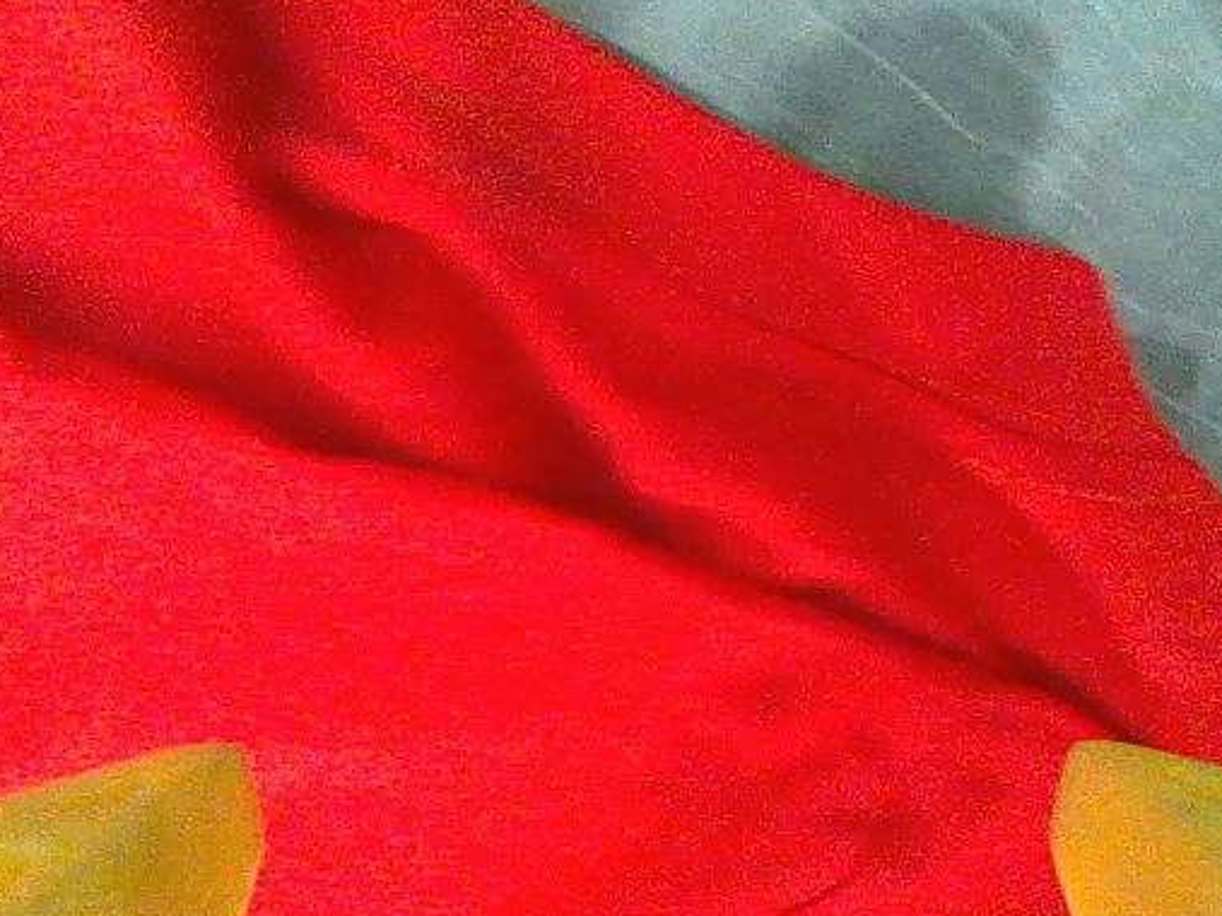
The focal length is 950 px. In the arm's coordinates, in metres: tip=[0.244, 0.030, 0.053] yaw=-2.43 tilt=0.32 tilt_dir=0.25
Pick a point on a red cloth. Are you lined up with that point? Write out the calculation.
Red cloth: at (659, 531)
Going straight down, the gripper lands at: (727, 623)
Error right in the image ≈ -0.010 m
Error up in the image ≈ 0.011 m
Image right, in the arm's axes = (cos(yaw), sin(yaw)) = (cos(-2.43), sin(-2.43)) = (-0.757, -0.653)
Image up, in the arm's axes = (-sin(yaw), cos(yaw)) = (0.653, -0.757)
Move = error right × image right + error up × image up = -0.010 × (-0.757, -0.653) + 0.011 × (0.653, -0.757) = (0.015, -0.002) m
Goal = tip + move = (0.244, 0.030) + (0.015, -0.002) = (0.259, 0.028) m
Length of the move = √(0.015² + (-0.002)²) = 0.015 m
Lined up (within 0.02 m)? 0.015 < 0.02, so yes
